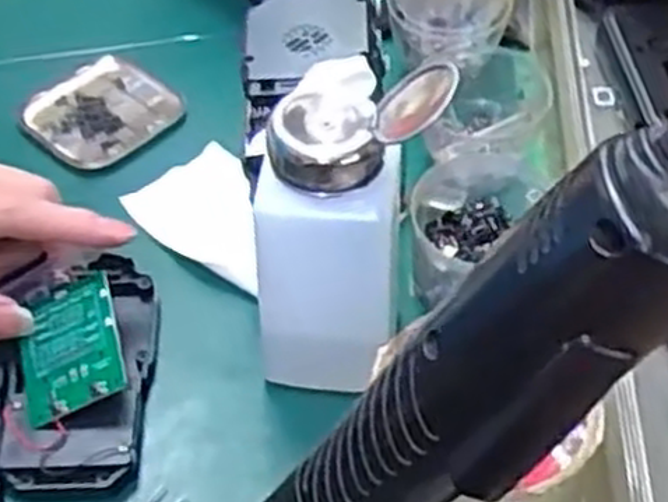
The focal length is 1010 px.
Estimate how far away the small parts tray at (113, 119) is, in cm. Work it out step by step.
Edges: (43, 148), (158, 80)
True span ≈ 7.0 cm
Span in pixels = sqrt((158 - 43)^2 + (148 - 80)^2) = 134 px
Depth = focal length * true span / span in pixels = 1010 * 7.0 / 134 = 52.8 cm
